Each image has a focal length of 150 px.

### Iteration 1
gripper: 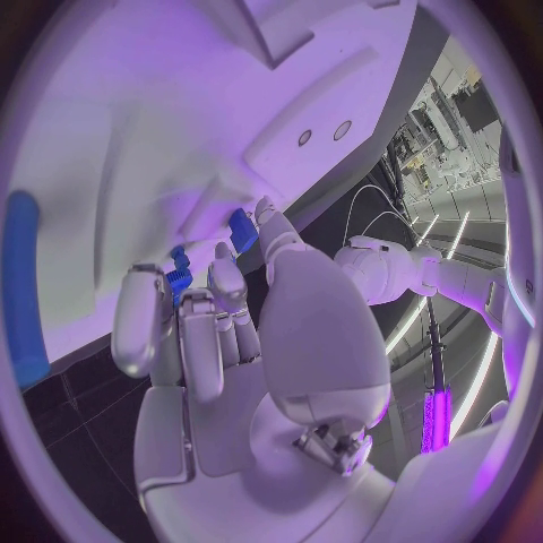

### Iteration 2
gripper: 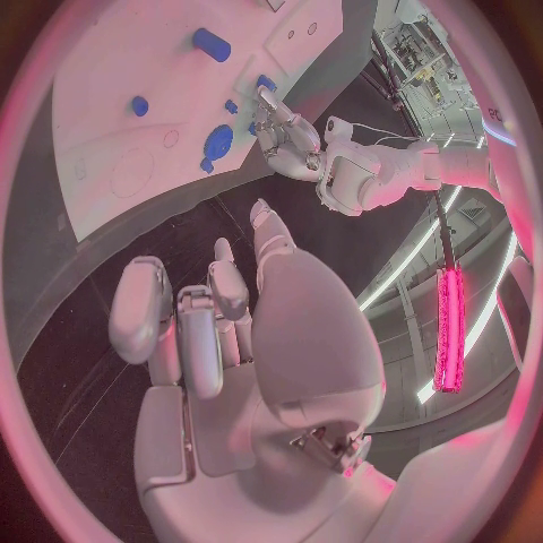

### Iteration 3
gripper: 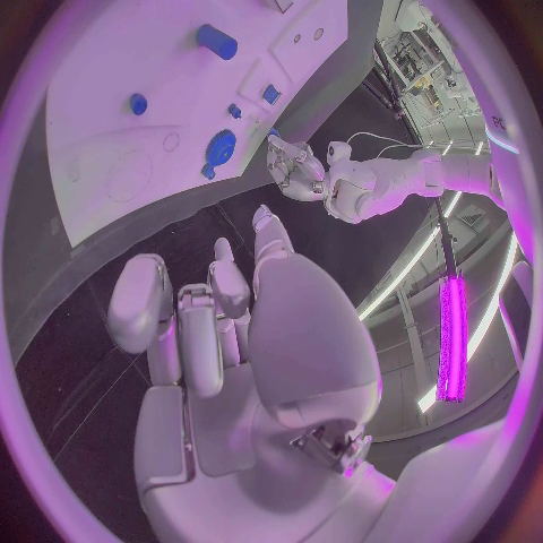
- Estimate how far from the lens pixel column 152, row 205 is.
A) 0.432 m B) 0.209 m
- B
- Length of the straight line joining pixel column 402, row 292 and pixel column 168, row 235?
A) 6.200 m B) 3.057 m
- B
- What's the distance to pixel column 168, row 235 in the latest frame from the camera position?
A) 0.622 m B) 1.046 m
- A
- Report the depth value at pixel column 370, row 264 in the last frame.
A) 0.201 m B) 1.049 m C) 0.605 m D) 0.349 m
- B
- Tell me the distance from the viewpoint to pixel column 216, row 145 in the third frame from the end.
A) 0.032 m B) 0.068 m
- B
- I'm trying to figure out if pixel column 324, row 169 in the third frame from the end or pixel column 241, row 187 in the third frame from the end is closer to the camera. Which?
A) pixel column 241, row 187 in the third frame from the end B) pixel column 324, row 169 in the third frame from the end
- A
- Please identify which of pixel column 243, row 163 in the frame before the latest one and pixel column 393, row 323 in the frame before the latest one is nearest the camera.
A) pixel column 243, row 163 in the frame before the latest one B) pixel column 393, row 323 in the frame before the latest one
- A
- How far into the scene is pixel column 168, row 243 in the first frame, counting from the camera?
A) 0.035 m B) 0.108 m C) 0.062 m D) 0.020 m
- B
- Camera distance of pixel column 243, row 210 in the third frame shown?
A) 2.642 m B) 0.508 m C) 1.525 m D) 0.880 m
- D
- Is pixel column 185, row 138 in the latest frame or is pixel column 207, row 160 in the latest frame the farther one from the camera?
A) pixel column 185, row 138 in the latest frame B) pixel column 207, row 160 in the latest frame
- B
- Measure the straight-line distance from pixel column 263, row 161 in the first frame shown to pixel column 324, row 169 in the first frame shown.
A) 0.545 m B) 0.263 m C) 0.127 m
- C
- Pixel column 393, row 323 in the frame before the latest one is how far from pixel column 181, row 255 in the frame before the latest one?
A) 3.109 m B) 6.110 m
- A
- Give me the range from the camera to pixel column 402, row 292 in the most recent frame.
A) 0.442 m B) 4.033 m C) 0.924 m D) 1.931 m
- D
